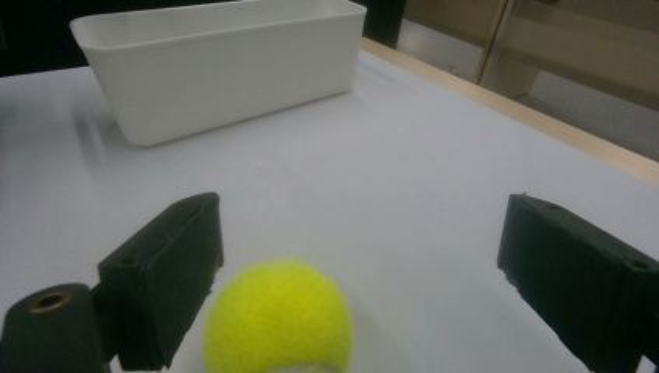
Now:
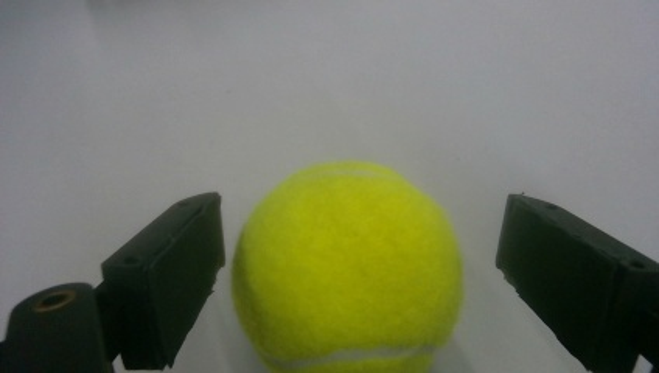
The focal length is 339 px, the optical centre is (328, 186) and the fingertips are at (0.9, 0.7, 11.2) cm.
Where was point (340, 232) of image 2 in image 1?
[266, 299]
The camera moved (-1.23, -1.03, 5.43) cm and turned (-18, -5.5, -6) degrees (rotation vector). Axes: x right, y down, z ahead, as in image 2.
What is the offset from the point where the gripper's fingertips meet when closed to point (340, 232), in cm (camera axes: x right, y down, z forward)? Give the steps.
Match in image 1: (266, 299)
Lens distortion: small
Corrected for the turn = (266, 299) rotated by (18, 5.5, 6) degrees = (296, 183)
Parallax in y = 183 - 232 = -49 px
Pixels from centre = 183 - 186 = -3 px
Depth = (focal length * move down - pixels from centre * move ahead) / parallax = (339 * (-1.03) - (-3) * 5.43) / (-49) = (-349.17 - (-16.29)) / (-49) = -332.88 / (-49) = 6.8 cm
Right of the camera = (x - centre x) * depth / focal length = (340 - 328) * 6.8 / 339 = 0.2 cm
Down from the camera = (y - centre y) * depth / focal length = (232 - 186) * 6.8 / 339 = 0.9 cm
From the fingertips = (right, down, depth) - fingertips = (0.2, 0.9, 6.8) - (0.9, 0.7, 11.2) = (-0.7, 0.2, -4.4) cm
Between the fingers? maybe
